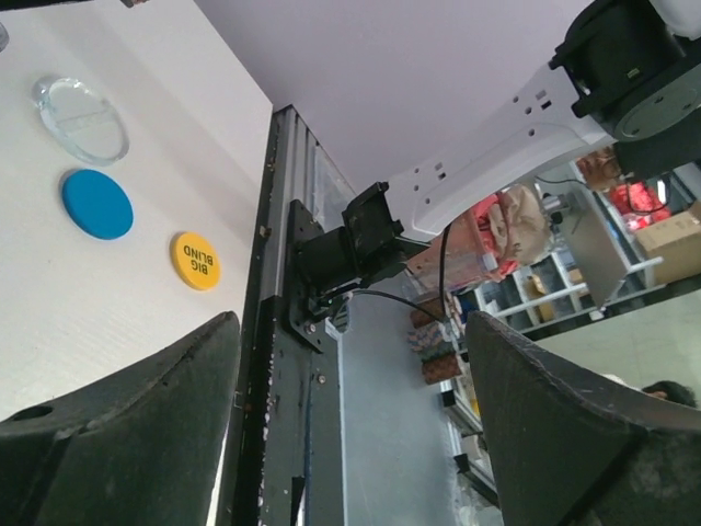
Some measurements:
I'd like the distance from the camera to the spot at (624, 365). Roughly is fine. 421 cm
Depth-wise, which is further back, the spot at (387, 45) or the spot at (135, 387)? The spot at (387, 45)
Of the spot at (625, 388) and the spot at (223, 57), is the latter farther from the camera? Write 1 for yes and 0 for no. 1
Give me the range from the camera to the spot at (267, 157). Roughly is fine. 62 cm
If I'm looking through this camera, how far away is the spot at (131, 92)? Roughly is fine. 40 cm
